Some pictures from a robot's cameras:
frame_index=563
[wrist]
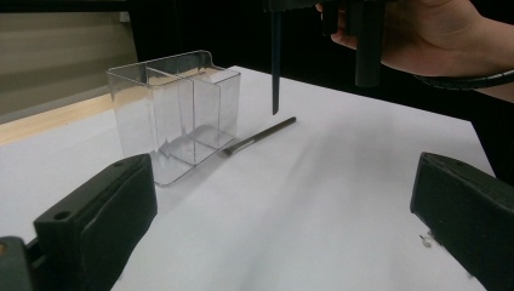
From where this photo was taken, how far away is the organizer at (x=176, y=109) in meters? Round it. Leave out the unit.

0.23

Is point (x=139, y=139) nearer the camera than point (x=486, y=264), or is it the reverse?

point (x=486, y=264)

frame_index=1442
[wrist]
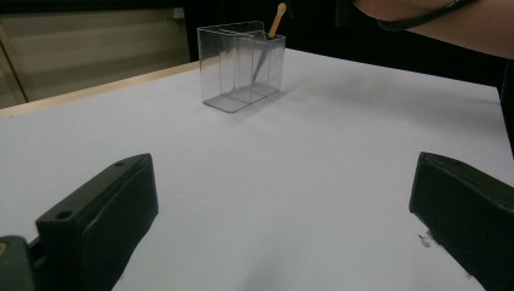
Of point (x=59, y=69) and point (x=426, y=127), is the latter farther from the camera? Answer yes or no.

no

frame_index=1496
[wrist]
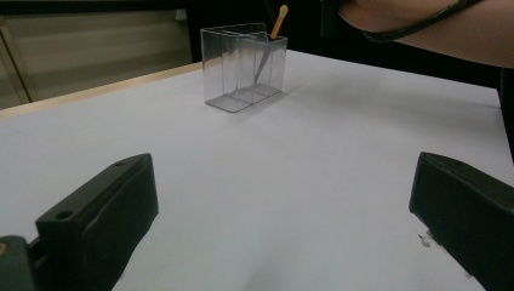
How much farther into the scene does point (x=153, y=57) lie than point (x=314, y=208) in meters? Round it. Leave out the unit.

1.38

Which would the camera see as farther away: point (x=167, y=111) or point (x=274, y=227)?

point (x=167, y=111)

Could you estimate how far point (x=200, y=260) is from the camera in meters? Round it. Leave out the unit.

0.17

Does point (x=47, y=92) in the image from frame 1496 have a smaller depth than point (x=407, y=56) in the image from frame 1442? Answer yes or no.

no

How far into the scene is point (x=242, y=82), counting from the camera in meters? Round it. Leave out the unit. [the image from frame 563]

0.54

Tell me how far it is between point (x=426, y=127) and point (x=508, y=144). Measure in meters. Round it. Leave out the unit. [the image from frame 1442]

0.09

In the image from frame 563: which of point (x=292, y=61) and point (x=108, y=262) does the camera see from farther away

point (x=292, y=61)

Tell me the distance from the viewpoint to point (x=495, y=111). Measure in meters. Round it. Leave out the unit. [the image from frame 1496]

0.42

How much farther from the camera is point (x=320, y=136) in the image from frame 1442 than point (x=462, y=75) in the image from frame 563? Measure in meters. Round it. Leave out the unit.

0.07

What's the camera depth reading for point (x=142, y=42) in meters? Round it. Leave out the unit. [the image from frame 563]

1.25

